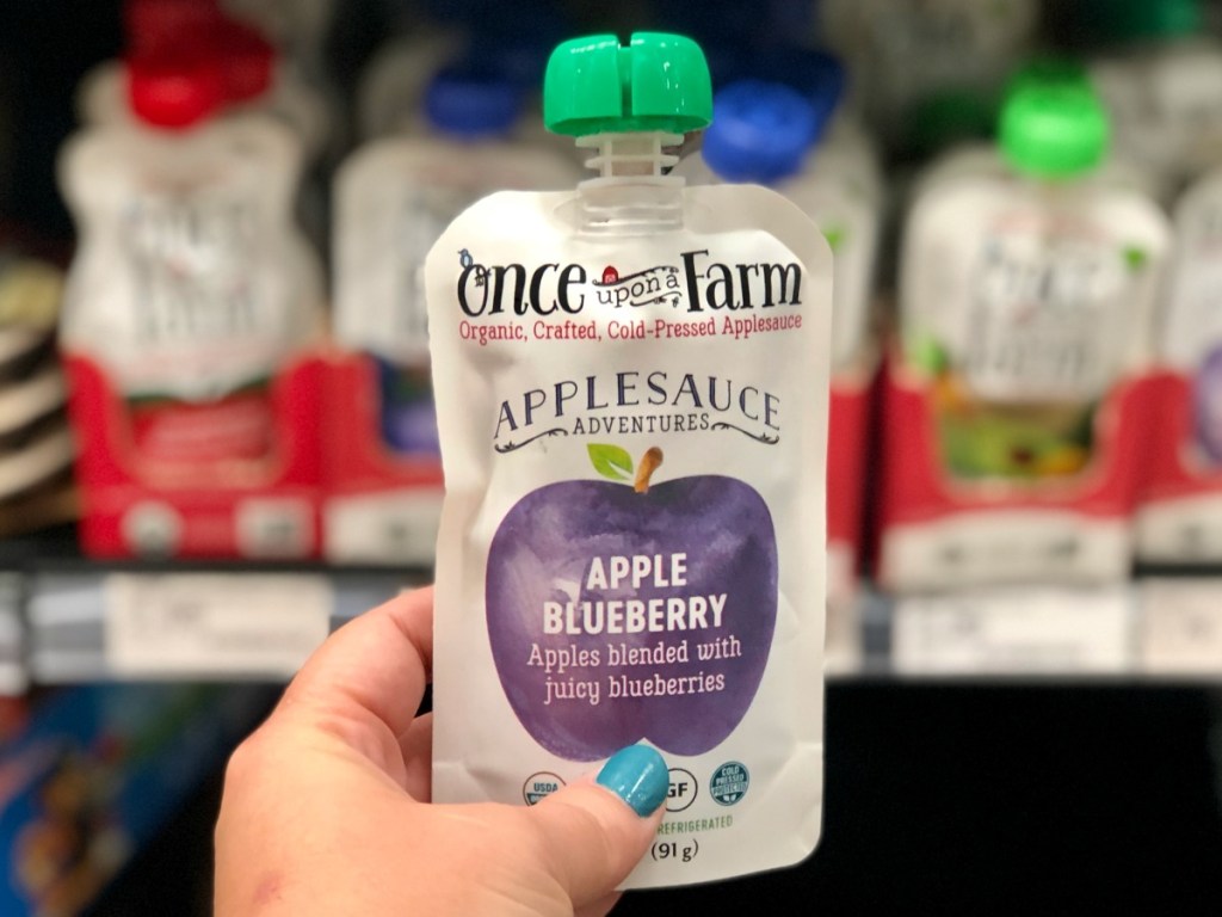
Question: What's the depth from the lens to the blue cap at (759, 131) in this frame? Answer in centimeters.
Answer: Roughly 48.1 centimeters

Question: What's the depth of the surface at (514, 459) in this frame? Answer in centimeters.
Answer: Roughly 38.3 centimeters

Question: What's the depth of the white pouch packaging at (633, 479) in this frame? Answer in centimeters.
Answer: Roughly 38.2 centimeters

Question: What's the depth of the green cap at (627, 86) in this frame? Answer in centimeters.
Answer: Roughly 36.4 centimeters

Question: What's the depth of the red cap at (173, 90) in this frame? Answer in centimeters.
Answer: Roughly 50.9 centimeters

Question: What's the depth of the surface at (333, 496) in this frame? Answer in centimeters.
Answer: Roughly 52.5 centimeters

